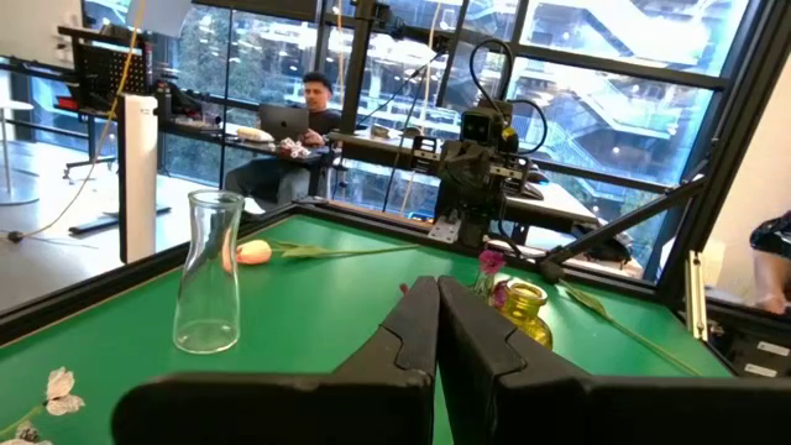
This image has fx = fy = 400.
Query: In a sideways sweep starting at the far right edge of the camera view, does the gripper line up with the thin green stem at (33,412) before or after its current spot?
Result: After
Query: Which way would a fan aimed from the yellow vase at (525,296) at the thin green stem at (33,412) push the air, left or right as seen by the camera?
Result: Left
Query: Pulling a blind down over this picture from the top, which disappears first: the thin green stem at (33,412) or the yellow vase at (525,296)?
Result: The yellow vase
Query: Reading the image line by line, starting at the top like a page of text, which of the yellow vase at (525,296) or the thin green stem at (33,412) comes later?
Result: The thin green stem
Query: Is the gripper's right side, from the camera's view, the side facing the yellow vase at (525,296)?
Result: Yes
